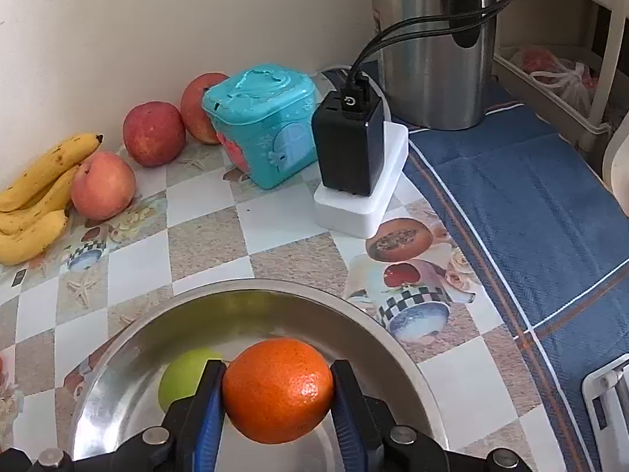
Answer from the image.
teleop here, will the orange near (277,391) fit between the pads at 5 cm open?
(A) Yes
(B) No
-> (A)
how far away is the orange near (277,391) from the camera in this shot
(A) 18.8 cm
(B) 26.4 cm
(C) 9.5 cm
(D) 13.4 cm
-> (C)
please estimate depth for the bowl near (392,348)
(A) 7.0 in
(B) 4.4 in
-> (A)
